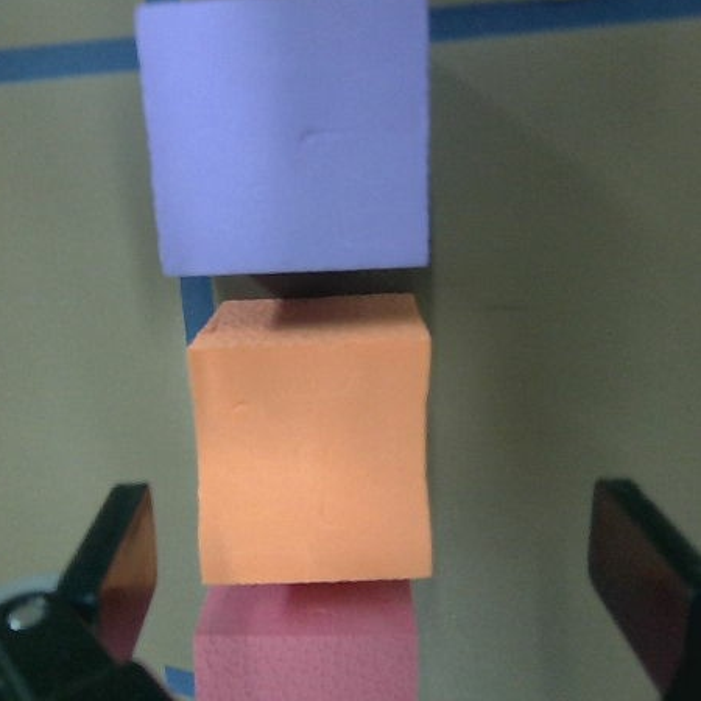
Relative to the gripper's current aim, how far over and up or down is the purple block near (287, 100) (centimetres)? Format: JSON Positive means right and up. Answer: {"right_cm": -1.9, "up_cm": 8.5}
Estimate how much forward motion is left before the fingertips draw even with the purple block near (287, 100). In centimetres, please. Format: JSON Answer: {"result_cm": 1.2}
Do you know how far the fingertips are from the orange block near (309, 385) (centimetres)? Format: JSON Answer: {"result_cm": 3.1}
